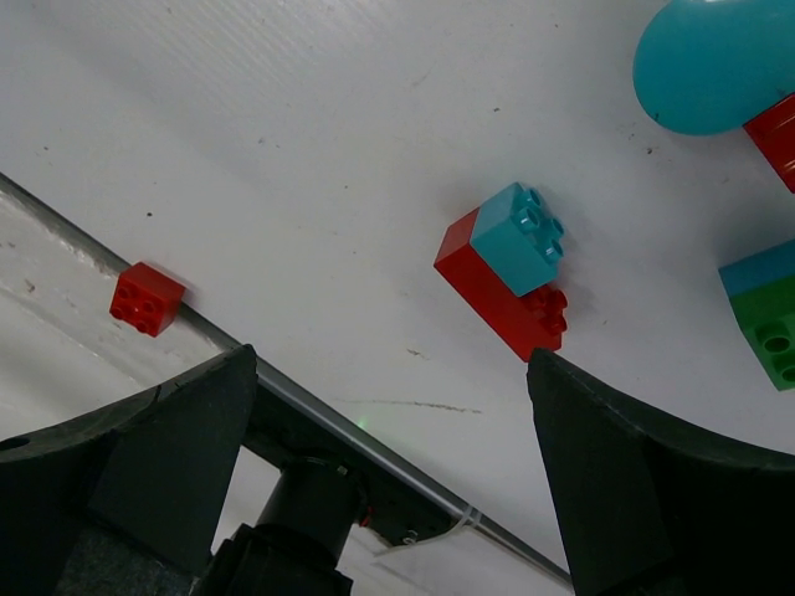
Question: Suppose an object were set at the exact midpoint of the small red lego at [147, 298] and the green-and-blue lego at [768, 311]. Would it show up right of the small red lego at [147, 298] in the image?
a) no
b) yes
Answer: b

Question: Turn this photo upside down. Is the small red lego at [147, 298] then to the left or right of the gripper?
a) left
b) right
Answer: b

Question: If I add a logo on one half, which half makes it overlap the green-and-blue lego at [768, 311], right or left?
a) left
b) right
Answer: b

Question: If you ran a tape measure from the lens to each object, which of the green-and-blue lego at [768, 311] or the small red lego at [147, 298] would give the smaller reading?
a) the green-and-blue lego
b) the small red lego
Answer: a

